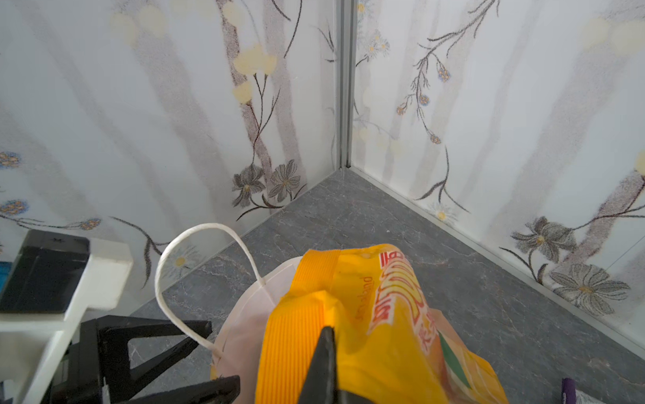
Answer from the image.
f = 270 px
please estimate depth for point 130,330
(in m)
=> 0.217 meters
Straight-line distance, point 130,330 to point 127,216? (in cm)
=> 32.3 centimeters
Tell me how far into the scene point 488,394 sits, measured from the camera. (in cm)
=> 7.0 centimeters
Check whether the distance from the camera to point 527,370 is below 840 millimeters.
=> Yes
